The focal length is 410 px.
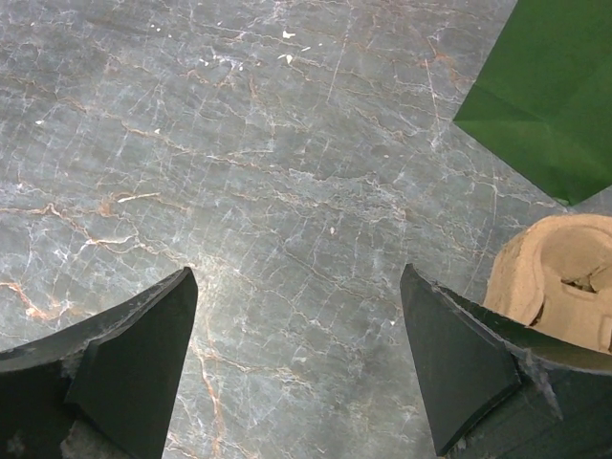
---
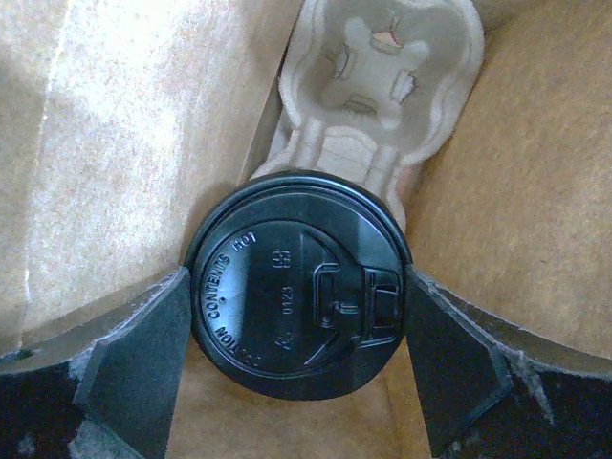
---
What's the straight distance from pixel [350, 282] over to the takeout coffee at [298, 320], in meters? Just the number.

0.022

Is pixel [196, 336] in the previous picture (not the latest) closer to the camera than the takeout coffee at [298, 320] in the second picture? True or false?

false

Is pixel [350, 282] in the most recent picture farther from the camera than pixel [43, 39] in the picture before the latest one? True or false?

false

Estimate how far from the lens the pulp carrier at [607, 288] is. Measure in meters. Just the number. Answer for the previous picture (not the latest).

0.252

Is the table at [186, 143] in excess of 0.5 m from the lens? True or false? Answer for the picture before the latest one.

false

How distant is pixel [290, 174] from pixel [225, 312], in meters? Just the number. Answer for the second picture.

0.052

